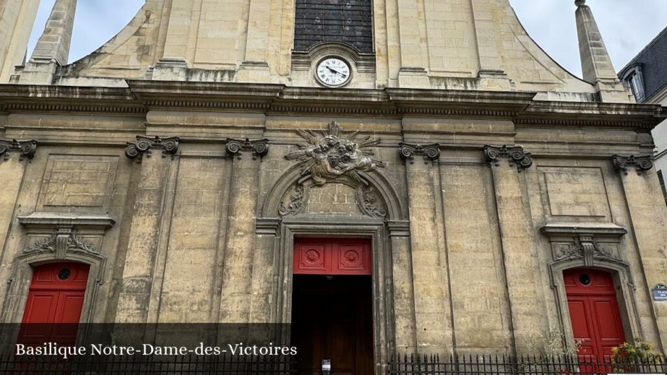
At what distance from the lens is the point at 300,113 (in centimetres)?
1055

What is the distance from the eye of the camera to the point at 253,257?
30.3ft

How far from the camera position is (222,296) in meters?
8.91

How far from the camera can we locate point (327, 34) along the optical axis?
11984 mm

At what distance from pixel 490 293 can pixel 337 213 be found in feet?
11.3

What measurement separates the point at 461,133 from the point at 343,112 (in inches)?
105

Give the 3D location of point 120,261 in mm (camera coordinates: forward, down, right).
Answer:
(9477, 1487, -4292)

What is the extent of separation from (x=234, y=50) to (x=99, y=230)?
504cm

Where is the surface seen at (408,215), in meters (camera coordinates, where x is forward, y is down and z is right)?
(9.77, 0.57, 1.55)

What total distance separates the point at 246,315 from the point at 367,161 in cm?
402

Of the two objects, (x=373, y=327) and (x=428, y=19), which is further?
(x=428, y=19)

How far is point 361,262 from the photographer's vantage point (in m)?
9.85

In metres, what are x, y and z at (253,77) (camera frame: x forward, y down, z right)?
(10.72, -2.51, -1.82)

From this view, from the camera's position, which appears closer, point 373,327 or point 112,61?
point 373,327

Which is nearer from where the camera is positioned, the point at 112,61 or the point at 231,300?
the point at 231,300

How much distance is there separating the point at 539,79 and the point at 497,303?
235 inches

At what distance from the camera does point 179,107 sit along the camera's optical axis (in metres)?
10.3

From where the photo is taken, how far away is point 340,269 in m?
9.80

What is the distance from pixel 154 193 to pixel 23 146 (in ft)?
10.8

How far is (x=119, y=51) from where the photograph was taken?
1162 cm

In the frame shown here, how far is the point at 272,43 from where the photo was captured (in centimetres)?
1138
